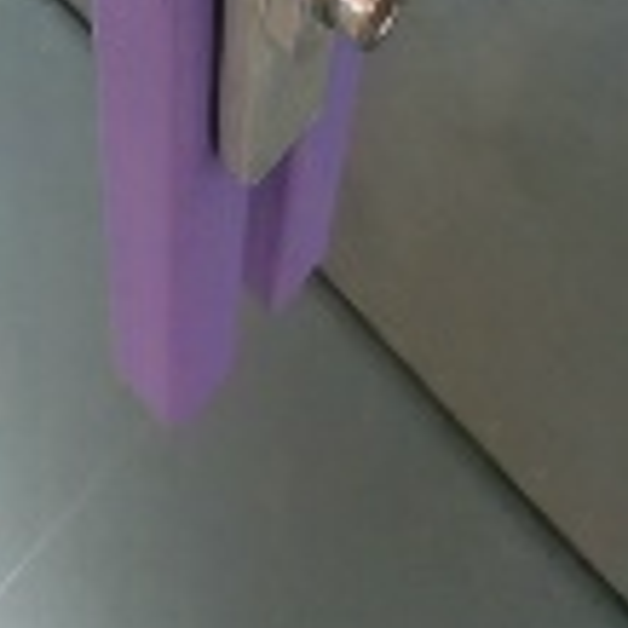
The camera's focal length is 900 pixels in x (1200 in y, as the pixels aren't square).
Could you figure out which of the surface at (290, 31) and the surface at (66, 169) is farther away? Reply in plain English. Of the surface at (290, 31) and the surface at (66, 169), the one sitting further away is the surface at (66, 169).
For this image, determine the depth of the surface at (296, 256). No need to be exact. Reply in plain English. The picture puts the surface at (296, 256) at a depth of 206 millimetres.
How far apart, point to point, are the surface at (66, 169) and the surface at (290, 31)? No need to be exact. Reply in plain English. The surface at (290, 31) lies at a distance from the surface at (66, 169) of about 307 millimetres.
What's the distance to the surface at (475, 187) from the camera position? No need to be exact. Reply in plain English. Relative to the camera, the surface at (475, 187) sits at a depth of 366 millimetres.
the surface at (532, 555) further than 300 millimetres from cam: Yes.
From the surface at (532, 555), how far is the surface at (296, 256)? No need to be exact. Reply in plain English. Measured in 3D, the distance from the surface at (532, 555) to the surface at (296, 256) is 199 millimetres.
